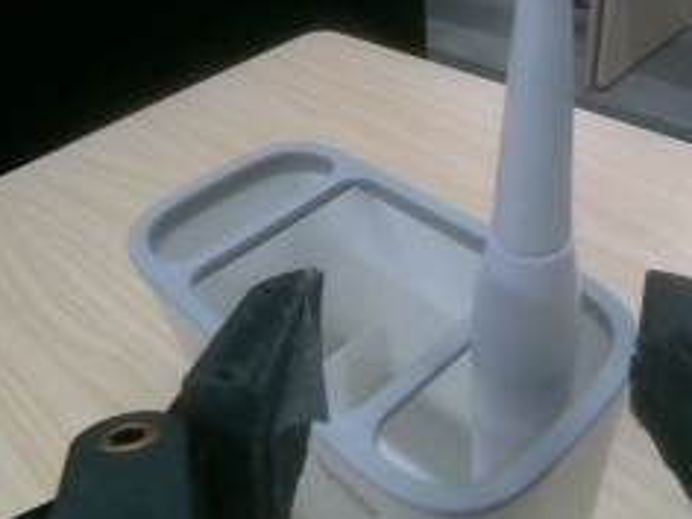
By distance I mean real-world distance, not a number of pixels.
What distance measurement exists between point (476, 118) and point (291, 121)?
134 mm

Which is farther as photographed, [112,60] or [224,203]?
[112,60]

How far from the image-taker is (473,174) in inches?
15.47

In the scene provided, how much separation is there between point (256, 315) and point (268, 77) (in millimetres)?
475

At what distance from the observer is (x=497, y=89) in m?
0.47

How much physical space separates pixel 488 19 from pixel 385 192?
87.68 inches

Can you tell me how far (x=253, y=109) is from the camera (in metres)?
0.49

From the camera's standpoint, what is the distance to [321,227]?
0.727 feet

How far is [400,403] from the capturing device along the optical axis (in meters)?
0.14

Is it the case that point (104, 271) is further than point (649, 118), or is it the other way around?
point (649, 118)

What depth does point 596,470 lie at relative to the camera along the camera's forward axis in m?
0.16

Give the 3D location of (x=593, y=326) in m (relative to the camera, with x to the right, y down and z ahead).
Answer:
(0.062, 0.017, 0.154)

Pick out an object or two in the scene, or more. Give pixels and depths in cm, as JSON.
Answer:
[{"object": "holder", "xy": [447, 488], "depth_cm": 12.3}, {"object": "white utensil", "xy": [532, 230], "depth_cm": 11.1}]

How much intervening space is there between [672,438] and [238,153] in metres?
0.40

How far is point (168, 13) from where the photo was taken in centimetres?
98.4

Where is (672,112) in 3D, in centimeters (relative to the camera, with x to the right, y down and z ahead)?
(87.4, -39.4, 161.8)

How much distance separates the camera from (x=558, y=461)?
12.4cm
